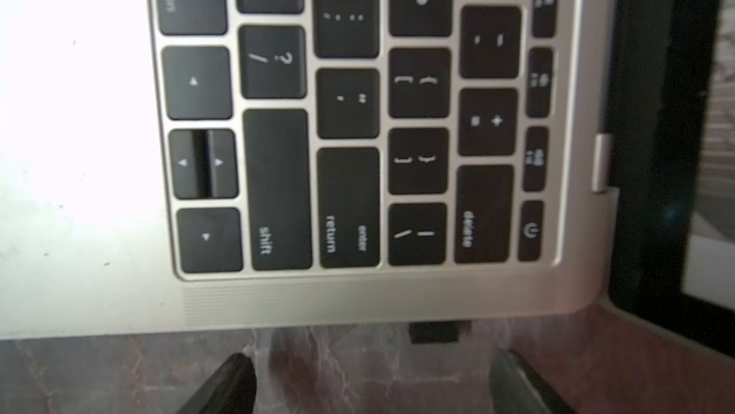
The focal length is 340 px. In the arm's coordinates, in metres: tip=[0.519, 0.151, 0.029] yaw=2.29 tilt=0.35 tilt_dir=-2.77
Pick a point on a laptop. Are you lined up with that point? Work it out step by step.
Laptop: at (250, 106)
Where the gripper would land: (365, 341)
Gap right in the image ≈ -0.031 m
Gap up in the image ≈ 0.068 m
Image right, in the arm's axes = (cos(yaw), sin(yaw)) = (cos(2.29), sin(2.29)) = (-0.659, 0.752)
Image up, in the arm's axes = (-sin(yaw), cos(yaw)) = (-0.752, -0.659)
Move = gap right × image right + gap up × image up = -0.031 × (-0.659, 0.752) + 0.068 × (-0.752, -0.659) = (-0.031, -0.068) m
Target = tip + move = (0.519, 0.151) + (-0.031, -0.068) = (0.488, 0.083) m
Distance to move = √((-0.031)² + (-0.068)²) = 0.075 m
Lined up (within 0.02 m)? 0.075 ≥ 0.02, so no
